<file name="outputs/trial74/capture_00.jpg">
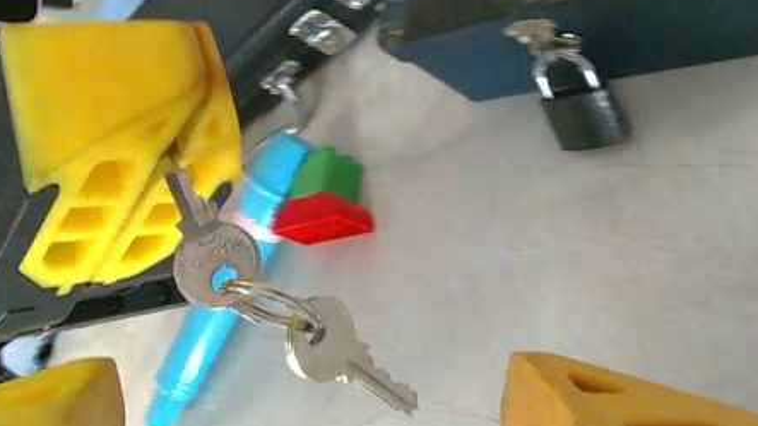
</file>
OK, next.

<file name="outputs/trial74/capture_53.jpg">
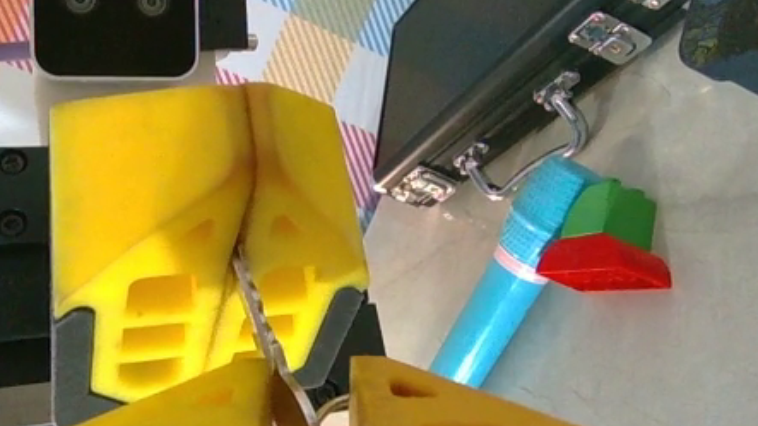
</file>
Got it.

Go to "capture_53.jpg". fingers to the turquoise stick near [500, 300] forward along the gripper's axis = 0.25 m
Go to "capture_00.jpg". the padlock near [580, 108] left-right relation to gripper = right
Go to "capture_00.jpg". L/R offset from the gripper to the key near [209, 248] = left by 0.02 m
